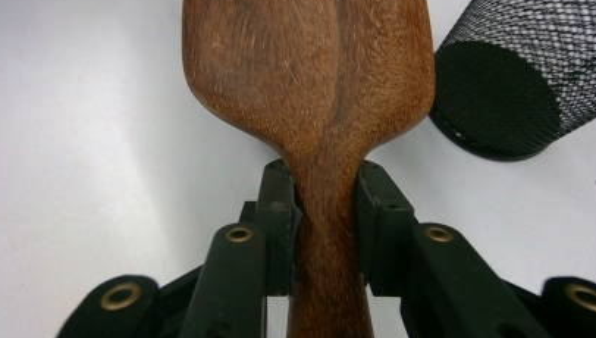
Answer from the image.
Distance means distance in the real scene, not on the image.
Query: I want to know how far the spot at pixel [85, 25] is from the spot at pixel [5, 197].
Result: 4.1 in
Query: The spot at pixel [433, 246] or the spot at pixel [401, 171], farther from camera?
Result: The spot at pixel [401, 171]
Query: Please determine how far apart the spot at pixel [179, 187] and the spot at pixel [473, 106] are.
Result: 5.9 in
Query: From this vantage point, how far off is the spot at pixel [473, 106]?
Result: 6.3 in
